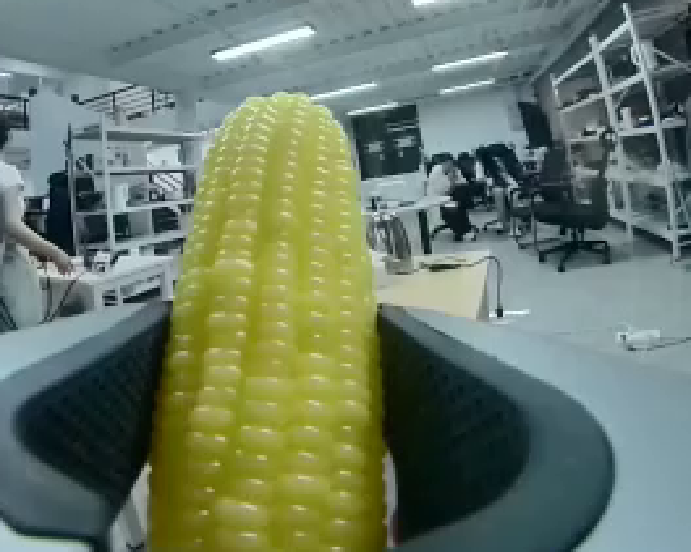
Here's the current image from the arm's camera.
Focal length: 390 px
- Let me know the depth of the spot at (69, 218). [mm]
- ~3667 mm
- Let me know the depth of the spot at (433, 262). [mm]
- ~1385 mm
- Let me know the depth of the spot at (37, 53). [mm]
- ~2741 mm
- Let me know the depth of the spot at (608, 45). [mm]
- ~2891 mm
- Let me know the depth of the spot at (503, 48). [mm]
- ~4501 mm
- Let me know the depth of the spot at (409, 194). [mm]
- ~3338 mm
